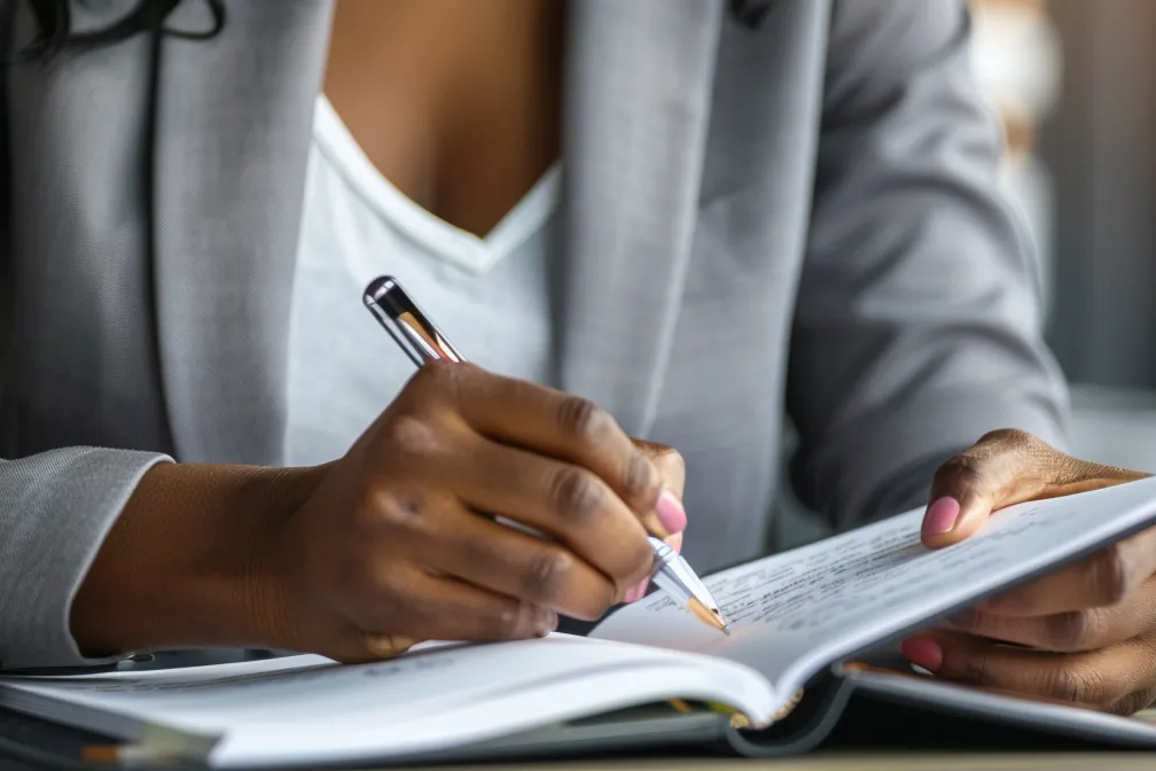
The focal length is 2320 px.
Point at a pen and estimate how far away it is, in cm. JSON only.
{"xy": [436, 350], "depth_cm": 57.7}
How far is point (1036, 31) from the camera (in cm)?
175.2
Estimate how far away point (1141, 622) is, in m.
0.578
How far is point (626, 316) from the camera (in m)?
0.811
